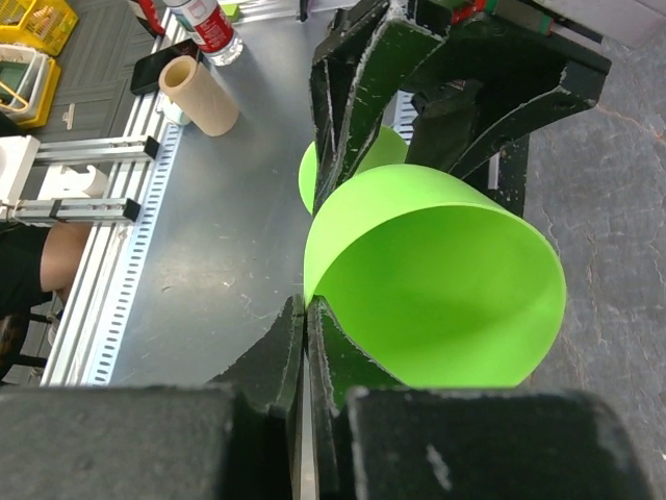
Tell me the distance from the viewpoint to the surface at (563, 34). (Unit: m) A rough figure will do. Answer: 0.16m
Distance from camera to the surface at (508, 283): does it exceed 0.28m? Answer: nope
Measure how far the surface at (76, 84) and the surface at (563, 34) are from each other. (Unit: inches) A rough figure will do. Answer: 101in
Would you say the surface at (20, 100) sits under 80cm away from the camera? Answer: nope
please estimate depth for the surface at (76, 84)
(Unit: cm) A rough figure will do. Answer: 219cm
